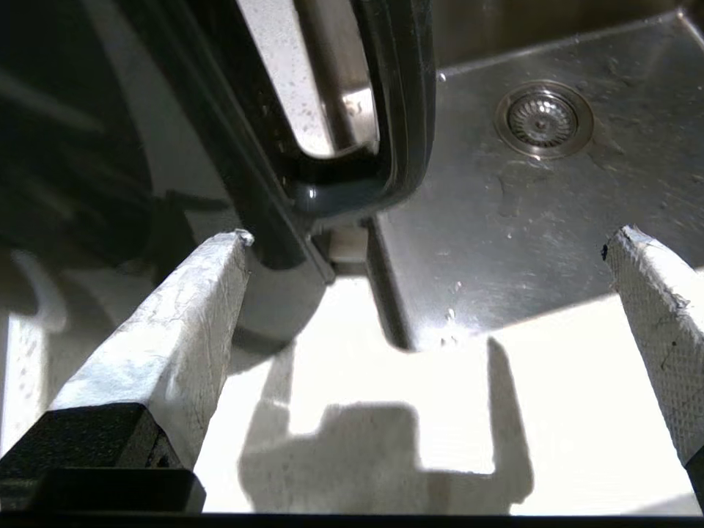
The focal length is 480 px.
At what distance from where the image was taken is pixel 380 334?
0.253 meters

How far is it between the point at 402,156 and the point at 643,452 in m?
0.184

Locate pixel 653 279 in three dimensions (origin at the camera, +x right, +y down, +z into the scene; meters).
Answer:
(0.062, 0.003, 0.092)

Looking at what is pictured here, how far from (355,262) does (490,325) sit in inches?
9.84

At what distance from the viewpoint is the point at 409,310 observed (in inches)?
18.98

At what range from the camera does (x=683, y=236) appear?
48.7cm

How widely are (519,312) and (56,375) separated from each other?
392mm

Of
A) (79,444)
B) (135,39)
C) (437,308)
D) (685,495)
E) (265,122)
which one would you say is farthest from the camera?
(437,308)

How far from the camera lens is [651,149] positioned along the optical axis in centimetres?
53.0

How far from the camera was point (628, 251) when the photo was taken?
103 millimetres

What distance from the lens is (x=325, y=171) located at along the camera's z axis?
179 mm

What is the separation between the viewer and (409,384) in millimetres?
240

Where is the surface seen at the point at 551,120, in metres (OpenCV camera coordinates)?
(0.242, -0.174, 0.560)

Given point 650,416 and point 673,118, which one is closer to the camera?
point 650,416

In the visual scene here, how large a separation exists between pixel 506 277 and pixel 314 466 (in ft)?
1.072

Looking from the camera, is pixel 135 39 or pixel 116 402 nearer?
pixel 116 402

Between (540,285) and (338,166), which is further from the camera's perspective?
(540,285)

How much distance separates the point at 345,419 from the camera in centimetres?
23.7

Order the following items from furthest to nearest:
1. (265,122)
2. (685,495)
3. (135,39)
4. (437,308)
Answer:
(437,308)
(685,495)
(265,122)
(135,39)

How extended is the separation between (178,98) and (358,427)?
172 millimetres

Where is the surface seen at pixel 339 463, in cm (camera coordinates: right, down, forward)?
(-0.6, 9.7, 23.0)

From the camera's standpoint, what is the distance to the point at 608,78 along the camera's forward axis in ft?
1.875

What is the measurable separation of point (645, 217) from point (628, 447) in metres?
0.372
